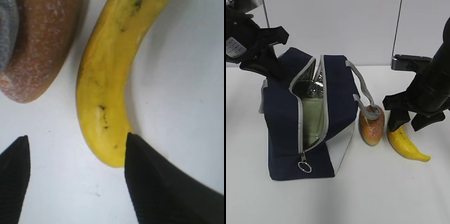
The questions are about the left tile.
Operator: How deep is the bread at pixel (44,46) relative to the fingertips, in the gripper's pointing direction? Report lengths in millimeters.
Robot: 47mm
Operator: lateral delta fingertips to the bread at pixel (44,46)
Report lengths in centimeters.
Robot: left 1.9cm
